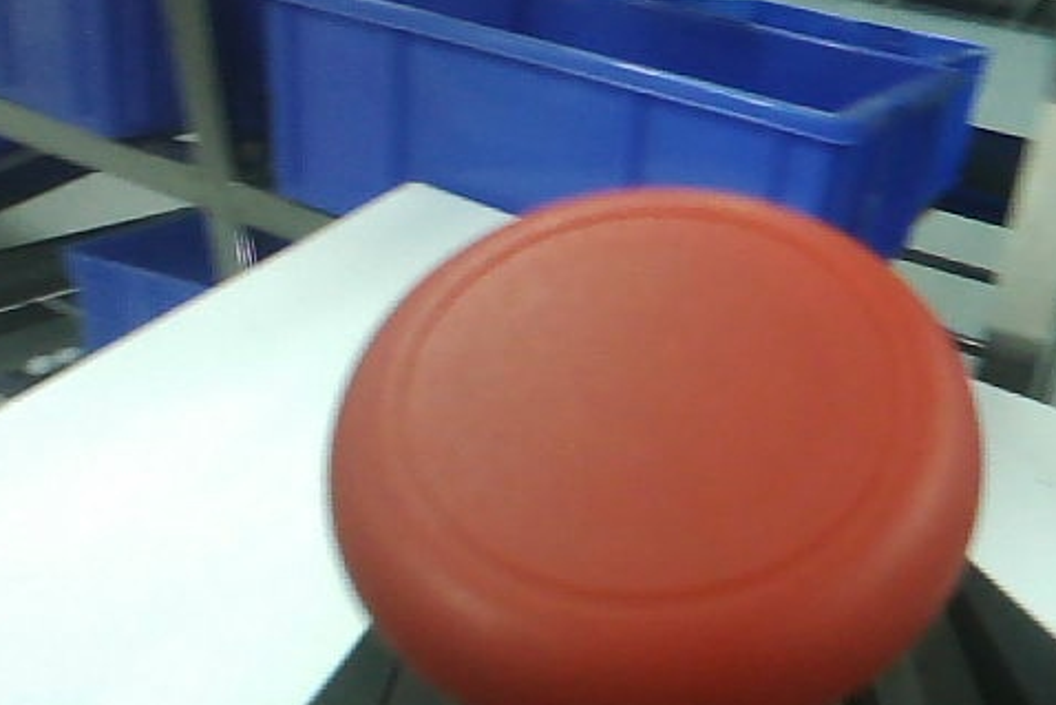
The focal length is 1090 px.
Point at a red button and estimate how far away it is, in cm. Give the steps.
Position in the image: (659, 454)
Opposite edges: (334, 506), (975, 435)
Size in pixels = √((975 - 334)² + (506 - 435)²) = 645 px
Real size ≈ 4.3 cm
Depth = focal length · real size / size in pixels = 1090 · 4.3 / 645 = 7.3 cm
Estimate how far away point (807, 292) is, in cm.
8.2
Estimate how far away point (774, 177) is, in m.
0.679
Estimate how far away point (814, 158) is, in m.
0.662
